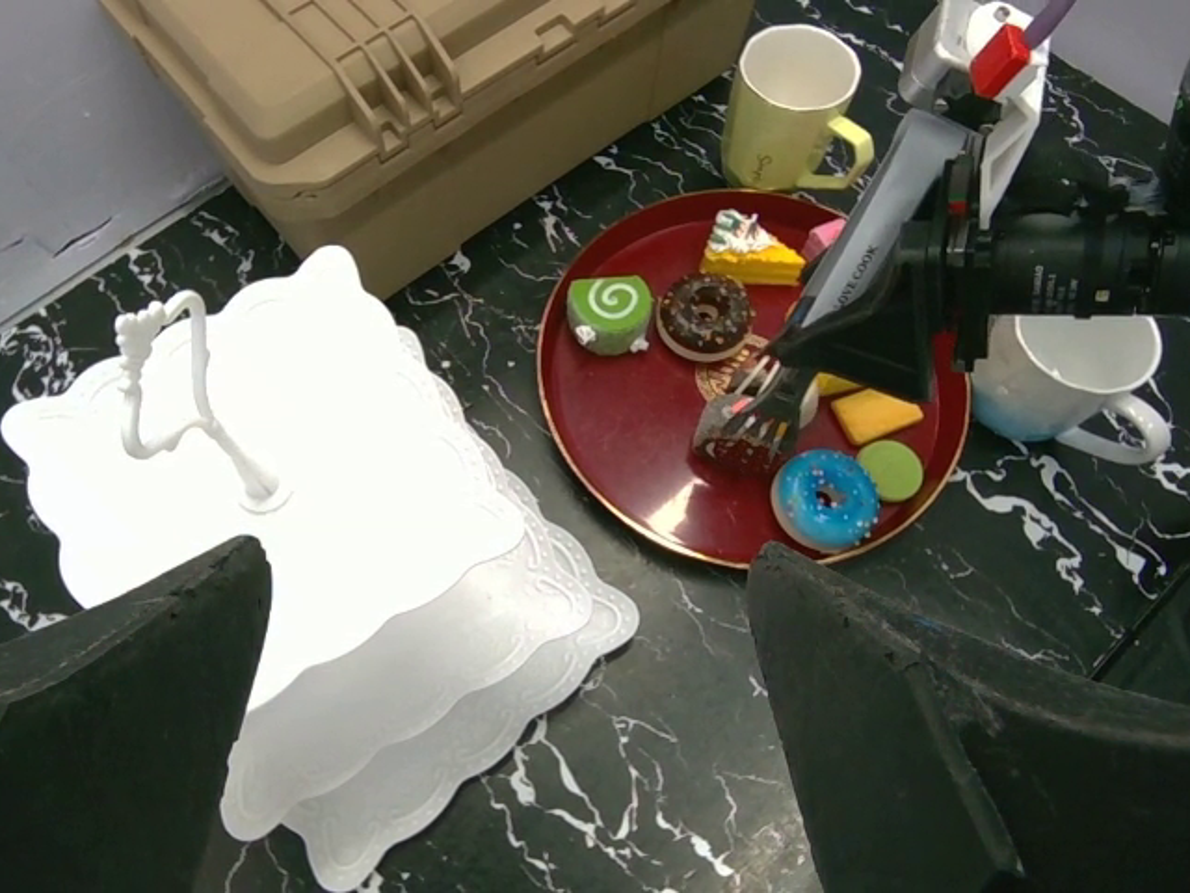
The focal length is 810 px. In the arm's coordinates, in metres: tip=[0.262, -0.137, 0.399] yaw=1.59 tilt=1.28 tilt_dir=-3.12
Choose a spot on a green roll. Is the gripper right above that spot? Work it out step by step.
Green roll: at (610, 311)
Spot straight below the gripper: (518, 721)
Error right in the picture ~ 0.065 m
Error up in the picture ~ 0.277 m
Picture right, in the arm's axes = (cos(yaw), sin(yaw)) = (cos(1.59), sin(1.59)) = (-0.019, 1.000)
Picture up, in the arm's axes = (-sin(yaw), cos(yaw)) = (-1.000, -0.019)
Move = error right * picture right + error up * picture up = 0.065 * (-0.019, 1.000) + 0.277 * (-1.000, -0.019) = (-0.278, 0.060) m
Goal = tip + move = (0.262, -0.137) + (-0.278, 0.060) = (-0.016, -0.077) m
Distance to move = sqrt((-0.278)**2 + 0.060**2) = 0.284 m
Lined up (within 0.02 m)? 0.284 >= 0.02, so no
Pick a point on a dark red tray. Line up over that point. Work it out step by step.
Dark red tray: at (638, 410)
Spot straight below the gripper: (518, 721)
Error right in the picture ~ 0.086 m
Error up in the picture ~ 0.214 m
Picture right, in the arm's axes = (cos(yaw), sin(yaw)) = (cos(1.59), sin(1.59)) = (-0.019, 1.000)
Picture up, in the arm's axes = (-sin(yaw), cos(yaw)) = (-1.000, -0.019)
Move = error right * picture right + error up * picture up = 0.086 * (-0.019, 1.000) + 0.214 * (-1.000, -0.019) = (-0.216, 0.082) m
Goal = tip + move = (0.262, -0.137) + (-0.216, 0.082) = (0.046, -0.055) m
Distance to move = sqrt((-0.216)**2 + 0.082**2) = 0.231 m
Already lined up (within 0.02 m)? 0.231 >= 0.02, so no
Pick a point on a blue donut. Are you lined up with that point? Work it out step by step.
Blue donut: at (826, 499)
Spot straight below the gripper: (518, 721)
Error right in the picture ~ 0.204 m
Error up in the picture ~ 0.138 m
Picture right, in the arm's axes = (cos(yaw), sin(yaw)) = (cos(1.59), sin(1.59)) = (-0.019, 1.000)
Picture up, in the arm's axes = (-sin(yaw), cos(yaw)) = (-1.000, -0.019)
Move = error right * picture right + error up * picture up = 0.204 * (-0.019, 1.000) + 0.138 * (-1.000, -0.019) = (-0.142, 0.201) m
Goal = tip + move = (0.262, -0.137) + (-0.142, 0.201) = (0.120, 0.064) m
Distance to move = sqrt((-0.142)**2 + 0.201**2) = 0.246 m
Lined up (within 0.02 m)? 0.246 >= 0.02, so no
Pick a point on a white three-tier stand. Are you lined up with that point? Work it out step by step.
White three-tier stand: at (304, 484)
Spot straight below the gripper: (518, 721)
Error right in the picture ~ -0.078 m
Error up in the picture ~ 0.064 m
Picture right, in the arm's axes = (cos(yaw), sin(yaw)) = (cos(1.59), sin(1.59)) = (-0.019, 1.000)
Picture up, in the arm's axes = (-sin(yaw), cos(yaw)) = (-1.000, -0.019)
Move = error right * picture right + error up * picture up = -0.078 * (-0.019, 1.000) + 0.064 * (-1.000, -0.019) = (-0.063, -0.079) m
Goal = tip + move = (0.262, -0.137) + (-0.063, -0.079) = (0.199, -0.216) m
Distance to move = sqrt((-0.063)**2 + (-0.079)**2) = 0.101 m
Lined up (within 0.02 m)? 0.101 >= 0.02, so no
